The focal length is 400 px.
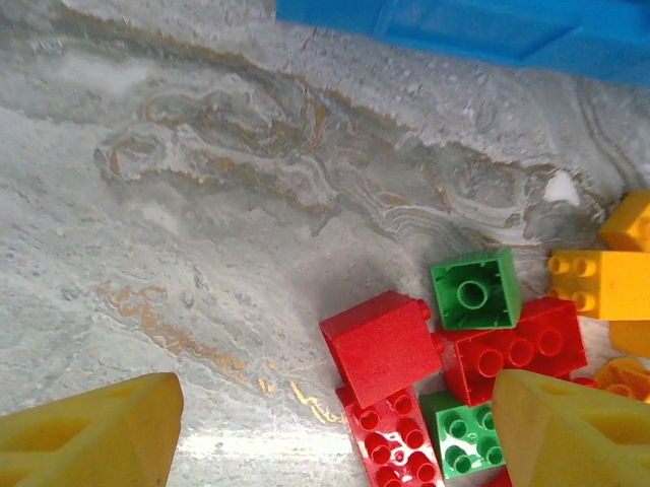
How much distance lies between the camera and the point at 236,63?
7.04 inches

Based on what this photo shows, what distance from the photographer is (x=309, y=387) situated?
0.184 metres

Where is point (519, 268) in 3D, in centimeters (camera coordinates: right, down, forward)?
(9.8, 1.3, 20.5)

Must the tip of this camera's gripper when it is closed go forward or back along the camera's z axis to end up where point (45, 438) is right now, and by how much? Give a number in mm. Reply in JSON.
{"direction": "back", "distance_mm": 23}

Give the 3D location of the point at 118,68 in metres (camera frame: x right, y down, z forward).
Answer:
(-0.091, -0.076, 0.170)

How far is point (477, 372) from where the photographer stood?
0.591 ft

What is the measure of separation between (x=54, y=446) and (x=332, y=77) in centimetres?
17.1

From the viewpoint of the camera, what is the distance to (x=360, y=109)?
0.190m

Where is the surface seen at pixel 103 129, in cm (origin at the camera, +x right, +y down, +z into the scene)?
(-9.7, -4.9, 16.8)

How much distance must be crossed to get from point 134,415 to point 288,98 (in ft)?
0.488

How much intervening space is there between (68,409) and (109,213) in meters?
0.116

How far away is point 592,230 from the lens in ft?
0.701

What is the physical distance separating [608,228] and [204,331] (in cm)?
21.1

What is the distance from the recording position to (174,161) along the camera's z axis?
6.84 inches

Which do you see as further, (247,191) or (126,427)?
(247,191)

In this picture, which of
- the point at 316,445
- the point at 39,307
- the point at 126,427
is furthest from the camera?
the point at 316,445

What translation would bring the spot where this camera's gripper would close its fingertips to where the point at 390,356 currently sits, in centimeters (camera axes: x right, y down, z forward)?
(2.3, 1.0, 6.7)

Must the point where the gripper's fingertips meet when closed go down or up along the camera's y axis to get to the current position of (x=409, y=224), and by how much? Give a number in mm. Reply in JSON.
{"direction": "up", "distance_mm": 44}

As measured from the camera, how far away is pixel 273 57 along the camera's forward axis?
182mm

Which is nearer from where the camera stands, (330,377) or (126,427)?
(126,427)

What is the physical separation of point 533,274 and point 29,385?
238 mm

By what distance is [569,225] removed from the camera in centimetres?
21.1

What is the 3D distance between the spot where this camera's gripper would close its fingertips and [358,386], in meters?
0.069

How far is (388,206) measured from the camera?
19.2cm

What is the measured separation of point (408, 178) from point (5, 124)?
0.175 m

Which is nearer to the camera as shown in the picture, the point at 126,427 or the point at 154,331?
the point at 126,427

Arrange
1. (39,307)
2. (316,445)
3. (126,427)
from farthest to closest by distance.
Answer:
(316,445)
(39,307)
(126,427)
